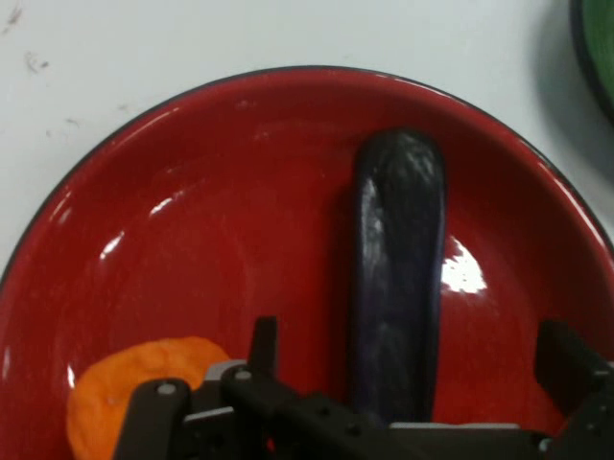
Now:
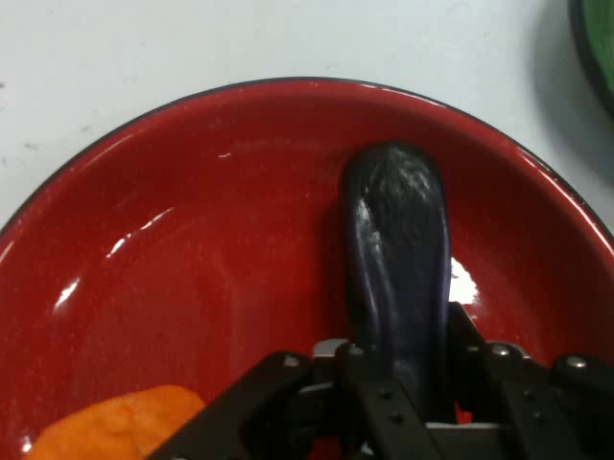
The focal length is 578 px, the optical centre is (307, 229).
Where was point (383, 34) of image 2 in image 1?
[398, 27]
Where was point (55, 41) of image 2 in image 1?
[95, 25]
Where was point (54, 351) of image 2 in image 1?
[93, 305]
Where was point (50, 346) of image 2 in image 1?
[89, 300]
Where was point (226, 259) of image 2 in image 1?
[247, 230]
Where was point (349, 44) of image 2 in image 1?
[366, 36]
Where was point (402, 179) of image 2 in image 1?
[408, 163]
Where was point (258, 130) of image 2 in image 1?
[280, 114]
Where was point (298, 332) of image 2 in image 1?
[310, 297]
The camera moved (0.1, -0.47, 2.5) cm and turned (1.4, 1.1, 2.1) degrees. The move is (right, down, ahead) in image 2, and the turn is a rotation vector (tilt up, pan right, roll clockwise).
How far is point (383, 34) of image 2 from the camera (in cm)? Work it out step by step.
Match in image 1: (398, 27)
Lens distortion: small
With the camera's turn undone = (398, 27) rotated by (-1.4, -1.1, -2.1) degrees = (379, 40)
Disparity in y = 40 − 34 = 6 px, too small to triangulate
Estimated depth ≈ 28.6 cm
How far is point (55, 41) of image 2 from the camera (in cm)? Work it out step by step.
Match in image 1: (95, 25)
Lens distortion: small
With the camera's turn undone = (95, 25) rotated by (-1.4, -1.1, -2.1) degrees = (77, 47)
Disparity in x = 77 − 55 = 22 px
Pixels from centre = 77 − 307 = -230 px
Depth = (focal length × move right − pixels from centre × move ahead) / disparity = (578 × 0.1 − (-230) × 2.5) / 22 = (57.8 − (-575)) / 22 = 632.8 / 22 = 28.8 cm
